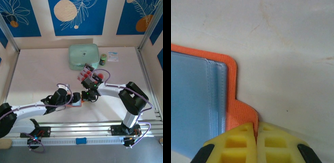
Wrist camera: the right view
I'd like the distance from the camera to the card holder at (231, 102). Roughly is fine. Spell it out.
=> ninety-one millimetres
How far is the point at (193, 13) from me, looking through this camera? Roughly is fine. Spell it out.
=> eighty-five millimetres
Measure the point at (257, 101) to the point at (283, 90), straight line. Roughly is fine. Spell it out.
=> nineteen millimetres
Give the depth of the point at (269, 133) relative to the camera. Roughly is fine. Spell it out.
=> seventy-five millimetres
